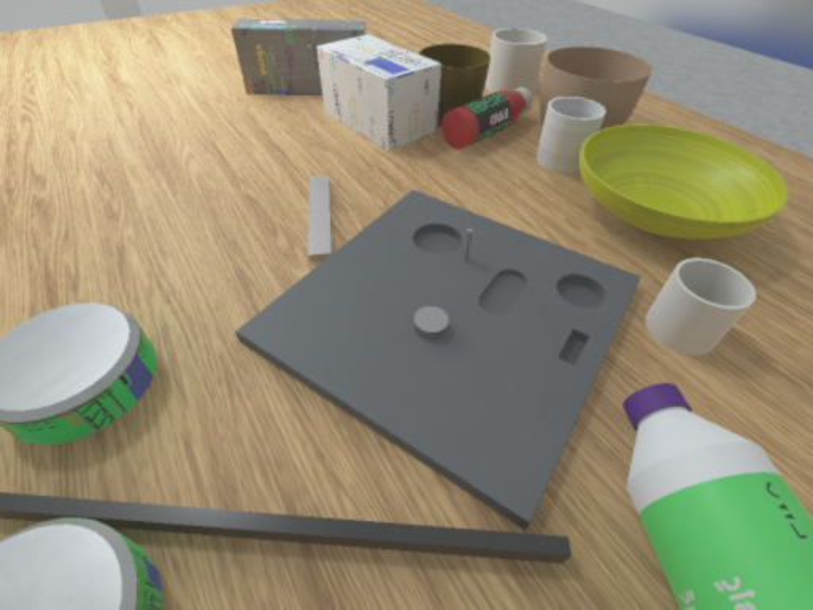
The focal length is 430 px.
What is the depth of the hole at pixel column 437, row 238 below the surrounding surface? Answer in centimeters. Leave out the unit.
0.9
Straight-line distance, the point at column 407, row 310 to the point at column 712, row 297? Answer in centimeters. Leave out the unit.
21.8
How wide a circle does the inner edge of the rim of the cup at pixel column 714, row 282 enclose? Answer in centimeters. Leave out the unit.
4.3
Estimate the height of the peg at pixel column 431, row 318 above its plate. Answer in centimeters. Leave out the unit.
0.9
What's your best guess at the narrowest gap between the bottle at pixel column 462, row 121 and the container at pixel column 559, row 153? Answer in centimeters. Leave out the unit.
5.2
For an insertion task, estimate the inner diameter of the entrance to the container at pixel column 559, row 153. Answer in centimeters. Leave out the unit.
5.1
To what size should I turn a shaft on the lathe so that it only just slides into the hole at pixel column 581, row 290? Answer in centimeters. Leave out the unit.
3.6
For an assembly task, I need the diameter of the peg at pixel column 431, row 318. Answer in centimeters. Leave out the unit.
2.3
